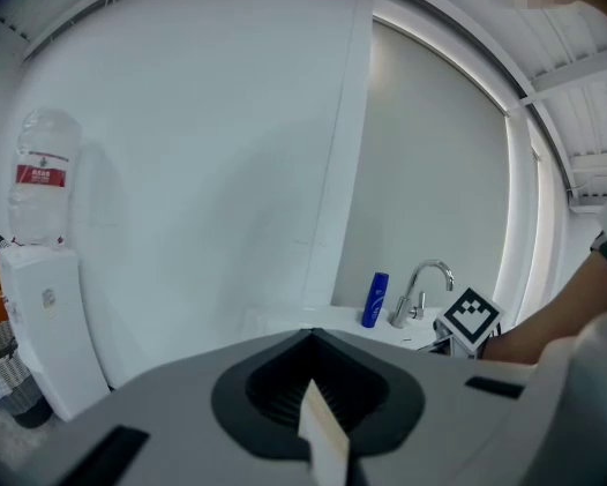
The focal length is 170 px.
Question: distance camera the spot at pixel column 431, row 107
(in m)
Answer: 0.692m

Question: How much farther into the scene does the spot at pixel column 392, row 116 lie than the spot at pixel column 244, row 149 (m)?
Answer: 0.204m

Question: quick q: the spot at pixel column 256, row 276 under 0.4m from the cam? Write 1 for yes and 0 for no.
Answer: 0

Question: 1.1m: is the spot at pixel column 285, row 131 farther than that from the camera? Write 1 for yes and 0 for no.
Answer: 0

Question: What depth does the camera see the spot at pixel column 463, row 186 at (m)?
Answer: 0.761m

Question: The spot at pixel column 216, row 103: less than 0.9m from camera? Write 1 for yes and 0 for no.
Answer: 1

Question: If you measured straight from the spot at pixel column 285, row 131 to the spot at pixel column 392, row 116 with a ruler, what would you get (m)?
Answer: 0.581m

